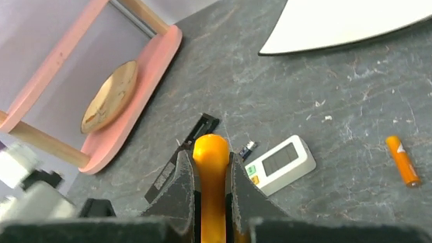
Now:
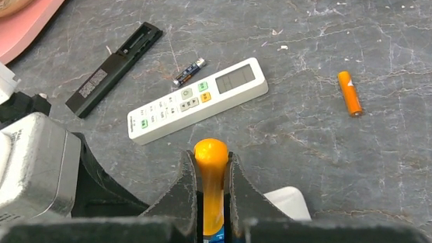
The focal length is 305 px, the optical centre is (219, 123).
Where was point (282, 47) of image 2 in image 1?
[326, 118]
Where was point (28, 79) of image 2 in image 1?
[121, 176]
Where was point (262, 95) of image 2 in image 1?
[310, 171]
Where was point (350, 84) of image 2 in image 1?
[399, 150]
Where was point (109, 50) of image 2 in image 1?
[179, 143]
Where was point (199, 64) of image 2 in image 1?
[249, 146]
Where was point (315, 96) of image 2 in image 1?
[365, 167]
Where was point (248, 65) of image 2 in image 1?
[291, 144]
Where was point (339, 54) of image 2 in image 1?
[386, 117]
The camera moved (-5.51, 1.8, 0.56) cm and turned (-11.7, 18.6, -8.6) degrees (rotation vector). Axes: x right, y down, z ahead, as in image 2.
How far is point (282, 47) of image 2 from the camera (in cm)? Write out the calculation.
Same point in image 1: (326, 118)
Lens distortion: small
Without the rotation = (326, 118) rotated by (11.7, -18.6, 8.6) degrees = (228, 65)
Parallax in x = 228 - 282 = -54 px
Pixels from centre = 228 - 219 = 9 px
Depth = (focal length * move right - pixels from centre * move ahead) / parallax = (305 * (-5.51) - 9 * 0.56) / (-54) = (-1680.55 - 5.04) / (-54) = -1685.59 / (-54) = 31.2 cm
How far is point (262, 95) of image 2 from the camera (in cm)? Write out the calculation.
Same point in image 1: (310, 171)
Lens distortion: small
Without the rotation = (310, 171) rotated by (11.7, -18.6, 8.6) degrees = (205, 112)
Parallax in x = 205 - 262 = -57 px
Pixels from centre = 205 - 219 = -14 px
Depth = (focal length * move right - pixels from centre * move ahead) / parallax = (305 * (-5.51) - (-14) * 0.56) / (-57) = (-1680.55 - (-7.84)) / (-57) = -1672.71 / (-57) = 29.3 cm
